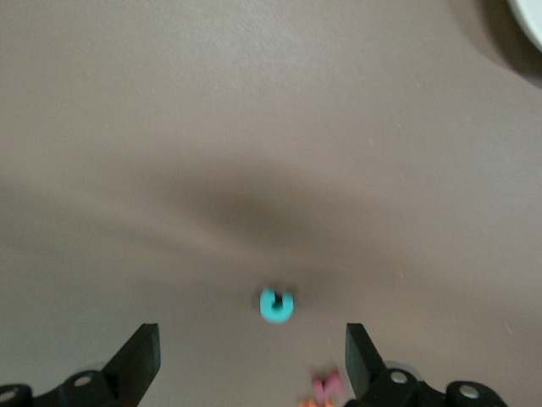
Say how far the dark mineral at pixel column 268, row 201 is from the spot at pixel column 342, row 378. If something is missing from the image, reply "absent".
absent
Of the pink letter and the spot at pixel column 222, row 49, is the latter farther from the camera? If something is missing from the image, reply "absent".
no
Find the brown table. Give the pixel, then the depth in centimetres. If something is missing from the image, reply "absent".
column 254, row 110, 20.8 cm
